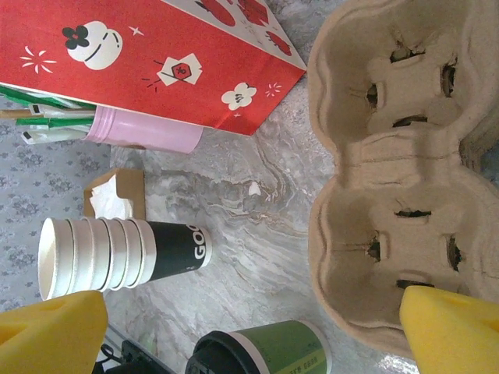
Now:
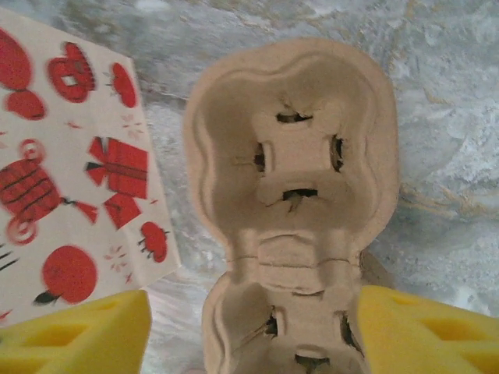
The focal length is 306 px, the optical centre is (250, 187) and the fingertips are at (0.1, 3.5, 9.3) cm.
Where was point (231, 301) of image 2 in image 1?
[336, 208]
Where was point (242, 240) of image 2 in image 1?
[349, 151]
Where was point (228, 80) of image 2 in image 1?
[347, 21]
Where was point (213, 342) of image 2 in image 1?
[317, 238]
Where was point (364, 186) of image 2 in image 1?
[467, 84]
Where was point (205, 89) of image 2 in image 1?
[328, 30]
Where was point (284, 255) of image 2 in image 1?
[385, 151]
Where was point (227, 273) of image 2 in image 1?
[334, 176]
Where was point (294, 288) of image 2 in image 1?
[393, 183]
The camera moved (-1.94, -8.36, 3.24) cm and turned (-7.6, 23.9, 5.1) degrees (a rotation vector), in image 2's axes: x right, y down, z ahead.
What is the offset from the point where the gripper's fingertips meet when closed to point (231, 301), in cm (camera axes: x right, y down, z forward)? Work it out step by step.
In image 1: (336, 208)
Lens distortion: small
With the camera's turn undone = (336, 208) rotated by (7.6, -23.9, -5.1) degrees = (206, 165)
Disparity in y = 165 - 301 = -136 px
Pixels from centre = 165 - 187 = -22 px
Depth = (focal length * move down - pixels from centre * move ahead) / disparity = (306 * (-8.36) - (-22) * 3.24) / (-136) = (-2558.16 - (-71.28)) / (-136) = -2486.88 / (-136) = 18.3 cm
Right of the camera = (x - centre x) * depth / focal length = (231 - 250) * 18.3 / 306 = -1.1 cm
Down from the camera = (y - centre y) * depth / focal length = (301 - 187) * 18.3 / 306 = 6.8 cm
Offset = (right, down, depth) - fingertips = (-1.1, 6.8, 18.3) - (0.1, 3.5, 9.3) = (-1.2, 3.3, 9.0) cm
Is that point where the fingertips would close? no
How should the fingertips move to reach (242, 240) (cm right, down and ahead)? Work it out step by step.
In image 1: (349, 151)
Lens distortion: small
With the camera's turn undone = (349, 151) rotated by (7.6, -23.9, -5.1) degrees = (213, 108)
Disparity in y = 108 - 240 = -132 px
Pixels from centre = 108 - 187 = -79 px
Depth = (focal length * move down - pixels from centre * move ahead) / disparity = (306 * (-8.36) - (-79) * 3.24) / (-132) = (-2558.16 - (-255.96)) / (-132) = -2302.2 / (-132) = 17.4 cm
Right of the camera = (x - centre x) * depth / focal length = (242 - 250) * 17.4 / 306 = -0.5 cm
Down from the camera = (y - centre y) * depth / focal length = (240 - 187) * 17.4 / 306 = 3.0 cm
Offset = (right, down, depth) - fingertips = (-0.5, 3.0, 17.4) - (0.1, 3.5, 9.3) = (-0.6, -0.5, 8.1) cm
Is that point where the fingertips would close? no
